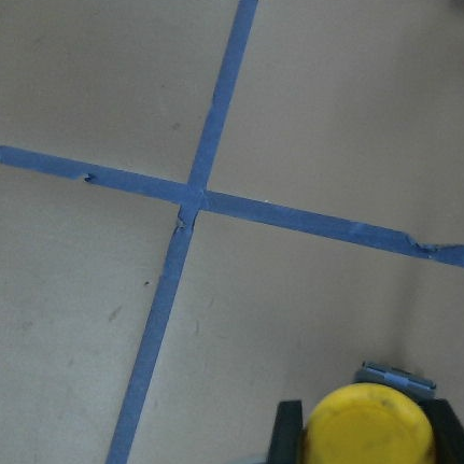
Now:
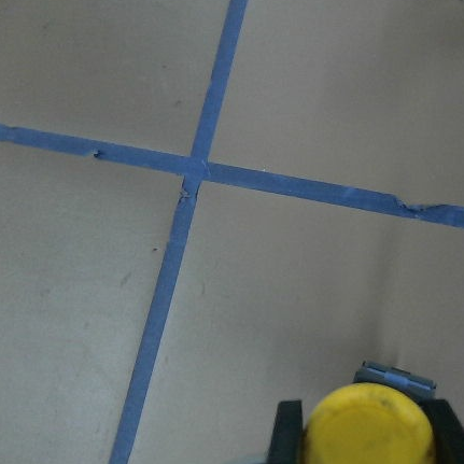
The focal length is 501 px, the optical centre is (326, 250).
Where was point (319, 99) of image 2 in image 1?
[327, 126]
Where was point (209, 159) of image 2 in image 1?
[208, 188]
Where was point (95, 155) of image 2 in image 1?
[86, 179]
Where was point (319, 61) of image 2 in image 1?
[328, 86]
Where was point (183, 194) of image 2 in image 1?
[179, 224]
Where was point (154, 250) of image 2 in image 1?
[146, 283]
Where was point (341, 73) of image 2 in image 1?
[352, 99]
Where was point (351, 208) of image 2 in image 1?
[359, 245]
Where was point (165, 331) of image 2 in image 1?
[155, 372]
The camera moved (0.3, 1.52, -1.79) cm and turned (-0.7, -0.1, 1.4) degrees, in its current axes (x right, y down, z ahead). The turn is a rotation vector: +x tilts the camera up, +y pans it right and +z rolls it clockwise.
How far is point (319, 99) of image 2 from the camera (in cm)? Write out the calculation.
Same point in image 1: (327, 126)
Lens distortion: small
Corrected for the turn = (327, 126) rotated by (0.7, 0.1, -1.4) degrees = (325, 119)
Disparity in y = 119 − 99 = 20 px
Pixels from centre = 119 − 250 = -131 px
Depth = (focal length × move down − pixels from centre × move ahead) ÷ disparity = (501 × 1.52 − (-131) × (-1.79)) ÷ 20 = (761.52 − 234.49) ÷ 20 = 527.03 ÷ 20 = 26.4 cm
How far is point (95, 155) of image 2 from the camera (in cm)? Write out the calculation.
Same point in image 1: (86, 179)
Lens distortion: small
Corrected for the turn = (86, 179) rotated by (0.7, 0.1, -1.4) degrees = (85, 179)
Disparity in y = 179 − 155 = 24 px
Pixels from centre = 179 − 250 = -71 px
Depth = (focal length × move down − pixels from centre × move ahead) ÷ disparity = (501 × 1.52 − (-71) × (-1.79)) ÷ 24 = (761.52 − 127.09) ÷ 24 = 634.43 ÷ 24 = 26.4 cm
